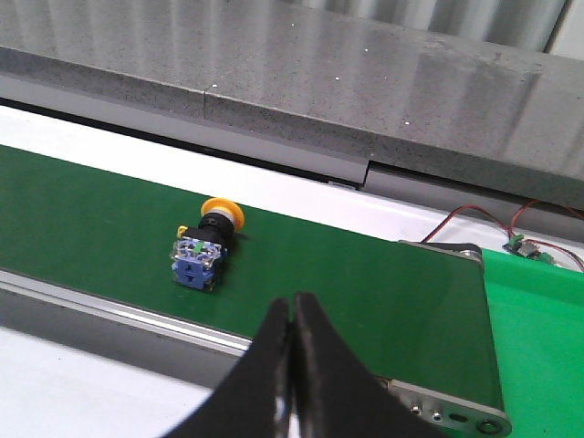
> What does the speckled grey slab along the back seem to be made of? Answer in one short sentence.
It looks like it is made of stone, possibly granite.
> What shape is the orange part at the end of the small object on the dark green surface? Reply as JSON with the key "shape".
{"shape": "round"}
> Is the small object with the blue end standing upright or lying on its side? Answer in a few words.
Lying on its side
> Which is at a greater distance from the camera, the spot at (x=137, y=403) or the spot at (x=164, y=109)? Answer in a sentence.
Between the spot at (x=137, y=403) and the spot at (x=164, y=109), the more distant from the lens is the spot at (x=164, y=109).
